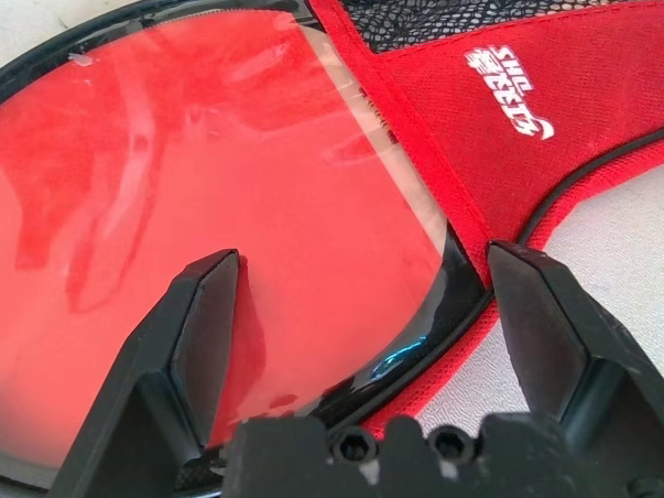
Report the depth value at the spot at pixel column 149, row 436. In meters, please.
0.077m

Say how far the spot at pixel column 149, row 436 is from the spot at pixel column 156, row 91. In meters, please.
0.138m

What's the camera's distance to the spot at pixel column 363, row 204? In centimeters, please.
14.2cm

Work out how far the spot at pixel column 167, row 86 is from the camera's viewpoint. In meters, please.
0.171m

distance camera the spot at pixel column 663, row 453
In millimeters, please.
63mm

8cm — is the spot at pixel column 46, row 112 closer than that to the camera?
no

